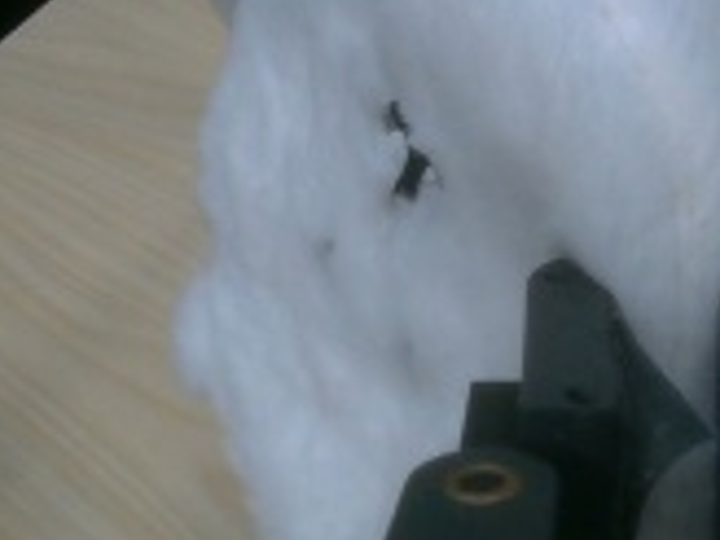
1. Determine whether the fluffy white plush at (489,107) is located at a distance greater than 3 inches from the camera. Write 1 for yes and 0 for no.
1
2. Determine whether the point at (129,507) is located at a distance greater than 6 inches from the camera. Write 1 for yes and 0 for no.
1
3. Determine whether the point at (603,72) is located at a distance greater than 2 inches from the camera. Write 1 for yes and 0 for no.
1
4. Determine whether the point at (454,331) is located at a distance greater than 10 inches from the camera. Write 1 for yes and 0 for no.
0
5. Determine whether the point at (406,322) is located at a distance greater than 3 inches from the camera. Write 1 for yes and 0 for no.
1
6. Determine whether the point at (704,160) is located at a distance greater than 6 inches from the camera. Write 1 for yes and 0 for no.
0
